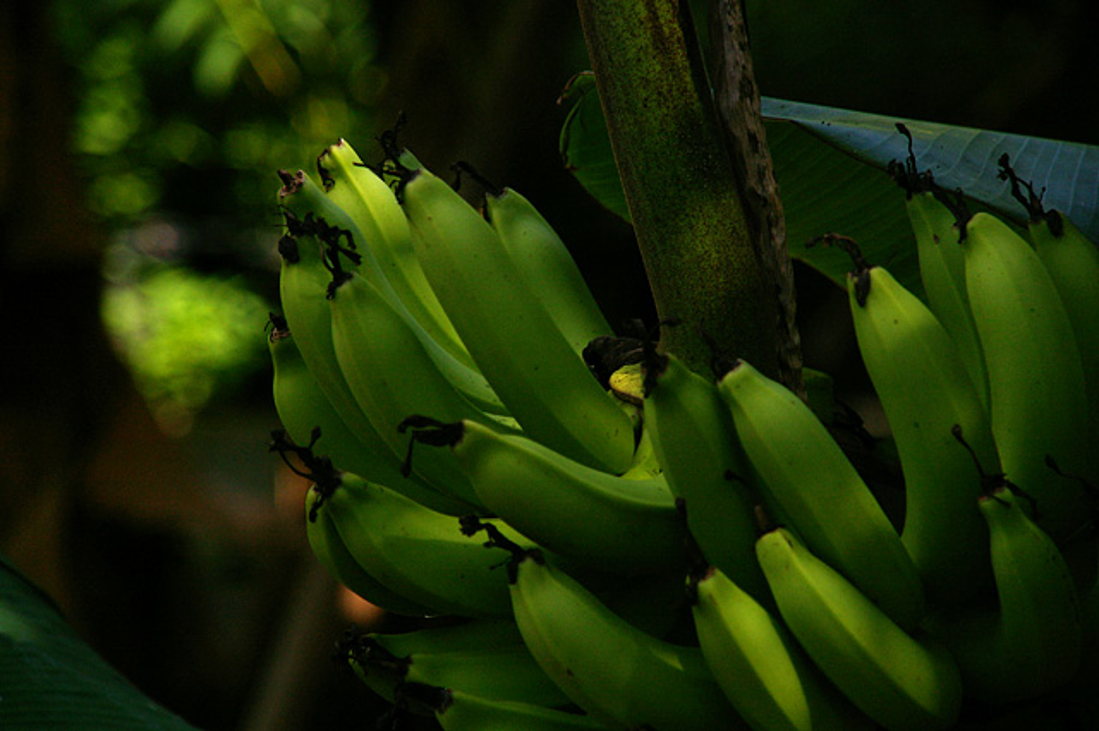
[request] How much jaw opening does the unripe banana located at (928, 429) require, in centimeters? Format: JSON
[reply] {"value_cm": 4.1}
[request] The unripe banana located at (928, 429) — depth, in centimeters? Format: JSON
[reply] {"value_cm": 71.7}
